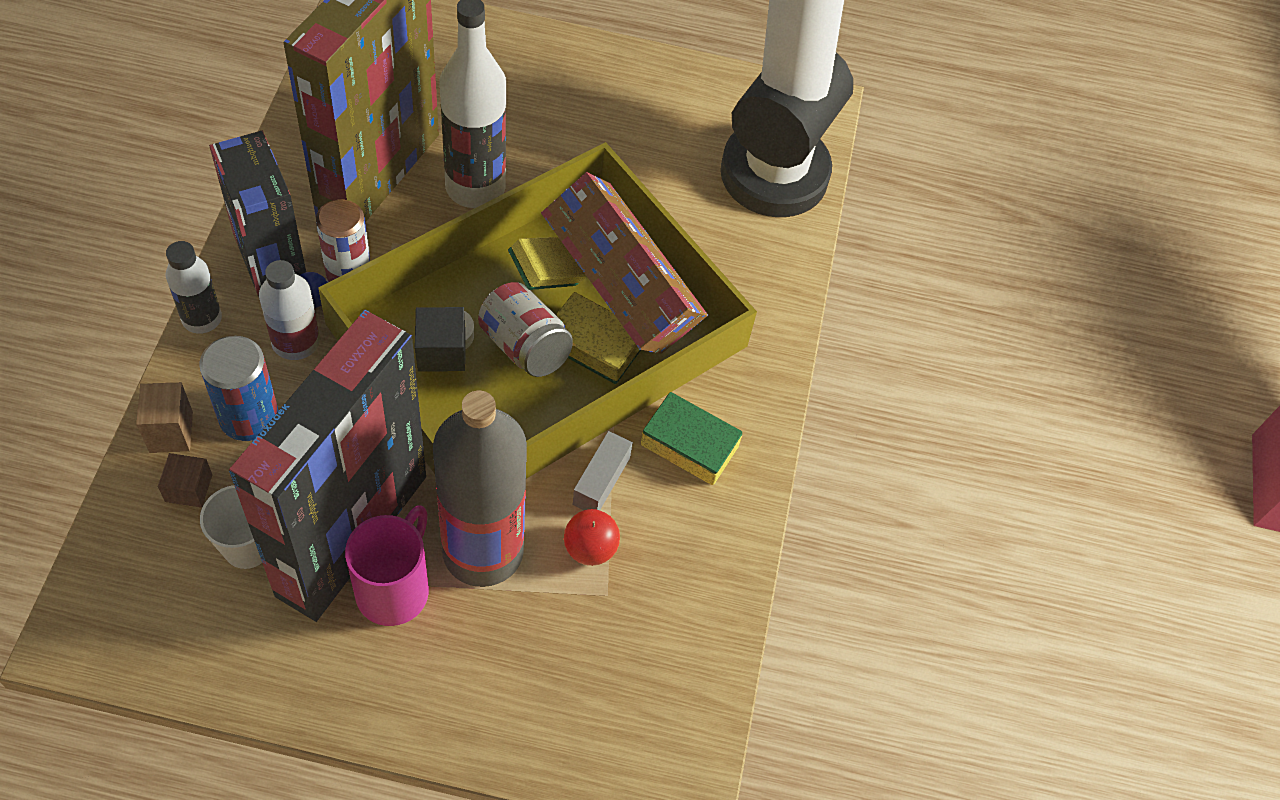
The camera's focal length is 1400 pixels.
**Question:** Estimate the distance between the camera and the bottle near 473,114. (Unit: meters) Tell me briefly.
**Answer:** Its depth is about 1.61 m.

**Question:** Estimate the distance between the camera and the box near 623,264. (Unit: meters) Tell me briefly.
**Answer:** Its depth is about 1.57 m.

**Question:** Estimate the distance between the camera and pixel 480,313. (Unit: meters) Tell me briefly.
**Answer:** Its depth is about 1.60 m.

